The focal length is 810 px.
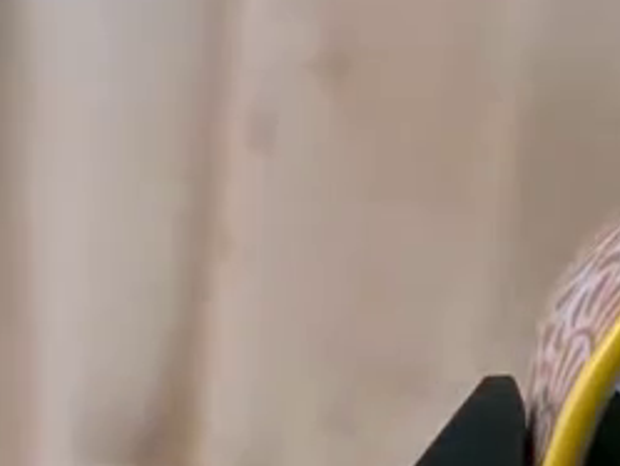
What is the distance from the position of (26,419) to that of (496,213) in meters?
0.171

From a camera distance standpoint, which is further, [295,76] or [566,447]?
[295,76]

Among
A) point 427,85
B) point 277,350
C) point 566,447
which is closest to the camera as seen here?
point 566,447

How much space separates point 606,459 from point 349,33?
18.5cm

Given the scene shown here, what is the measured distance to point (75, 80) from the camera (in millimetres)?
262

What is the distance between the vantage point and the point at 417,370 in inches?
10.00

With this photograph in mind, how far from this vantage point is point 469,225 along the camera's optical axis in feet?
0.793

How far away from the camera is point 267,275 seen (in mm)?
259

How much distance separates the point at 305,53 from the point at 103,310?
4.11 inches

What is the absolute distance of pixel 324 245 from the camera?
25.3 centimetres

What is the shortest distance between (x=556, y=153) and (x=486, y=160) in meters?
0.021

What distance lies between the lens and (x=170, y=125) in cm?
25.8

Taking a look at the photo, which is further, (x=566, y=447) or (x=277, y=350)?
(x=277, y=350)

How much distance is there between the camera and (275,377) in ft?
0.871

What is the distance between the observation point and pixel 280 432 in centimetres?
26.9

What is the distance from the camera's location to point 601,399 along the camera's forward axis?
73mm

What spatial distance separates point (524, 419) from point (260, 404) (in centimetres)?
19.0

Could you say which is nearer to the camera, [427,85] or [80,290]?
[427,85]

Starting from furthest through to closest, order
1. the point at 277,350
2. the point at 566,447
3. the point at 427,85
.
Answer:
the point at 277,350, the point at 427,85, the point at 566,447

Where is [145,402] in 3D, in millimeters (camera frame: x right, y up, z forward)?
(-52, -56, 277)

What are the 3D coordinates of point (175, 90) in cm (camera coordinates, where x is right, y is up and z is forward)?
(-3.8, 4.2, 25.5)

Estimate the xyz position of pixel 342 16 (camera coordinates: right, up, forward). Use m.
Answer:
(0.010, 0.062, 0.239)

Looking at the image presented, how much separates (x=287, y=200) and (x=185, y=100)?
0.042 metres
